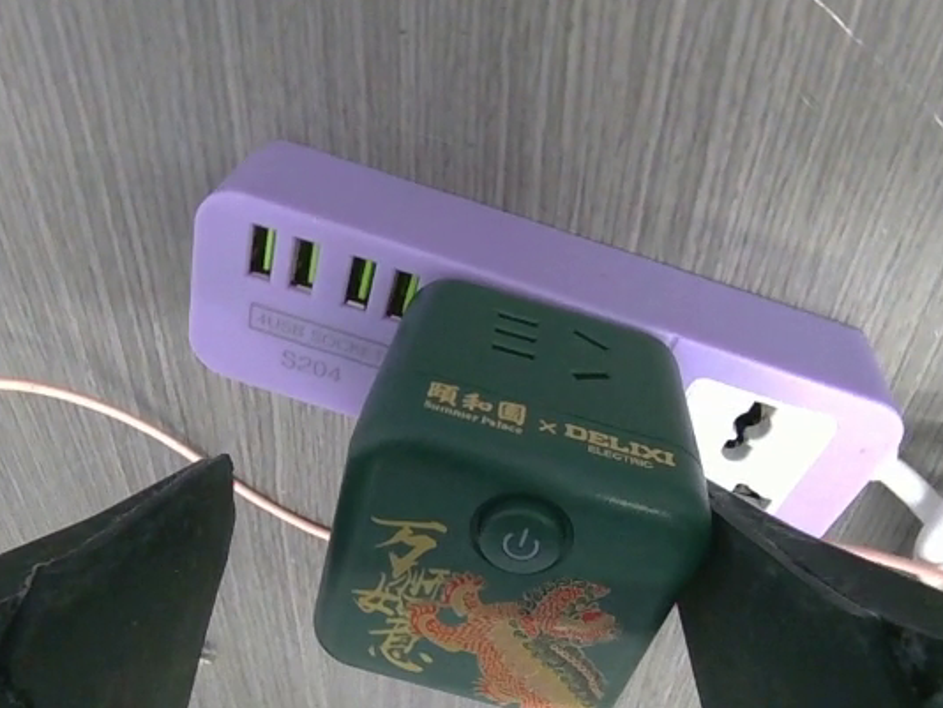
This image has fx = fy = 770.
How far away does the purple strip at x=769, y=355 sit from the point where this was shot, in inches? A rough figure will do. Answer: 6 inches
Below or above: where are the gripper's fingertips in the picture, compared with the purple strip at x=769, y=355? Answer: below
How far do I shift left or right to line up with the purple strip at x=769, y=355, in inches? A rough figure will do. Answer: right by 3 inches
